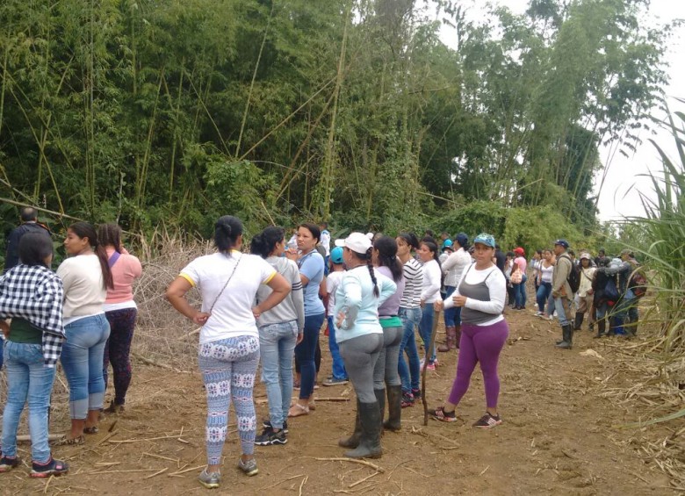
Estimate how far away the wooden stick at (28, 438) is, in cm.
424.2
